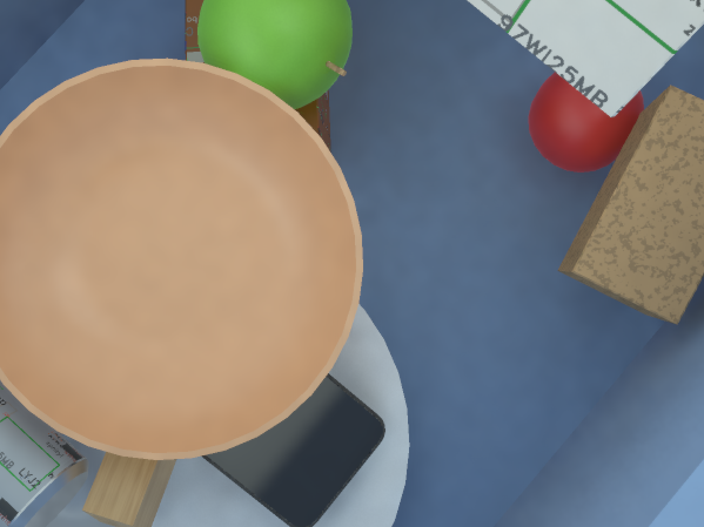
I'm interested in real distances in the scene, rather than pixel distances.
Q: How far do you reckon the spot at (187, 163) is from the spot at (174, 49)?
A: My estimate is 13.8 centimeters.
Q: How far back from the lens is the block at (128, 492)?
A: I'd say 40.2 centimeters.
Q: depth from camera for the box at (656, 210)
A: Roughly 37.8 centimeters.
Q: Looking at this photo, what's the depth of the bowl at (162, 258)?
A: Depth: 41.2 centimeters.
